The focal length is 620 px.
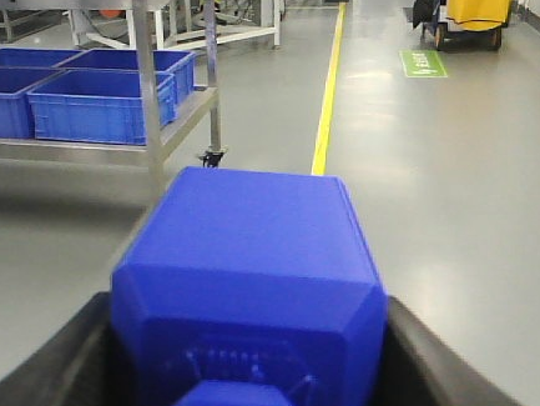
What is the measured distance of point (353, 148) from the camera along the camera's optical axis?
2.98 m

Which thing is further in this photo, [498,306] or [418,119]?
[418,119]

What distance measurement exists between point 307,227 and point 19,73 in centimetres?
242.7

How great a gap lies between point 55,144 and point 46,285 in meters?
0.45

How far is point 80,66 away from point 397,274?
146.9 centimetres

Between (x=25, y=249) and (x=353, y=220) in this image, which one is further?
(x=25, y=249)

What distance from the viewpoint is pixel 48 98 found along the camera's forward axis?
78.35 inches

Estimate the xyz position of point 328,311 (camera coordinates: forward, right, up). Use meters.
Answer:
(0.095, 0.009, -0.016)

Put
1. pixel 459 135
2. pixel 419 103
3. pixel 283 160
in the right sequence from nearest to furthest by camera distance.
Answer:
1. pixel 283 160
2. pixel 459 135
3. pixel 419 103

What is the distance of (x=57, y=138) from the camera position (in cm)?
204.0

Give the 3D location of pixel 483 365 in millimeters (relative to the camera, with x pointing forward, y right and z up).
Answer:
(1607, 537, -409)

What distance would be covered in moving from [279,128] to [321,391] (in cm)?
318.5

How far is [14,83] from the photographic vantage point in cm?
230.8

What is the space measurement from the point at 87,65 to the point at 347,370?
8.467ft

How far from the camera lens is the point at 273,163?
281.8 centimetres

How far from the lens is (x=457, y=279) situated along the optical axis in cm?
197.3

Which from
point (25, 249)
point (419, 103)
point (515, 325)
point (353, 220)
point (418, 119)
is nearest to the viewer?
point (353, 220)

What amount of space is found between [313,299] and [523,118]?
138.06 inches

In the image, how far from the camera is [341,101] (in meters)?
3.63

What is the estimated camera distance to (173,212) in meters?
0.12

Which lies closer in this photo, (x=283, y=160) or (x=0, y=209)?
(x=0, y=209)

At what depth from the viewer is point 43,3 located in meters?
1.74

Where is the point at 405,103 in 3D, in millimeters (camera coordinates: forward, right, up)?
(3589, 783, 575)
